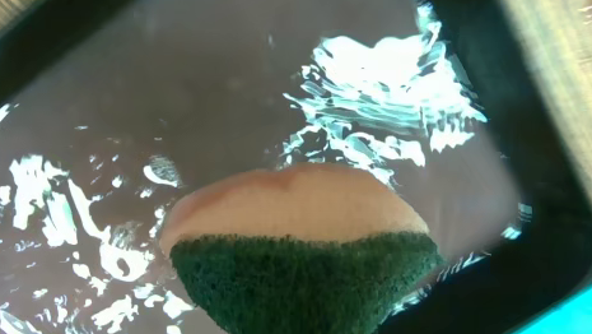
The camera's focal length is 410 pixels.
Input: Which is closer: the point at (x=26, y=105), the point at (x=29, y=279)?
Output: the point at (x=26, y=105)
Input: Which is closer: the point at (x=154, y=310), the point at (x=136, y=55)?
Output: the point at (x=136, y=55)
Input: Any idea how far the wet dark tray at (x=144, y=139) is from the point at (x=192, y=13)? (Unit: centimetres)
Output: 5.1 cm
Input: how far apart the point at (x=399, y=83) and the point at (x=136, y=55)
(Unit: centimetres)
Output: 9.9 cm
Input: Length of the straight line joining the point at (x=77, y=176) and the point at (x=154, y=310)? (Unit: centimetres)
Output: 6.9 cm
